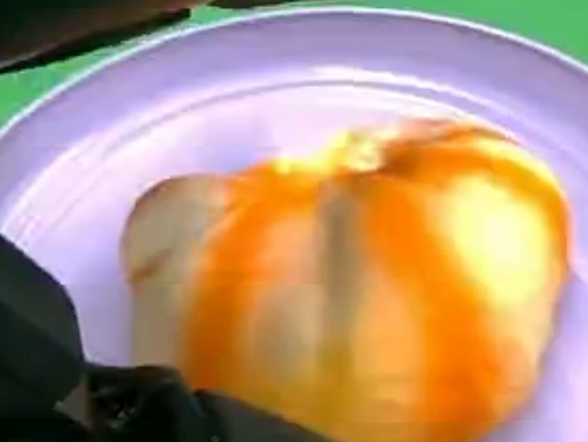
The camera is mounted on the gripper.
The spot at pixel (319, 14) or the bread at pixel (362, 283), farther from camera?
The spot at pixel (319, 14).
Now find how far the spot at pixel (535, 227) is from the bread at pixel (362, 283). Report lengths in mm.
Around 43 mm.
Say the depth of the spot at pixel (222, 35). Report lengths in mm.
Around 274 mm.
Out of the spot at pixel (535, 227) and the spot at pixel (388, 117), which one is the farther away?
The spot at pixel (388, 117).
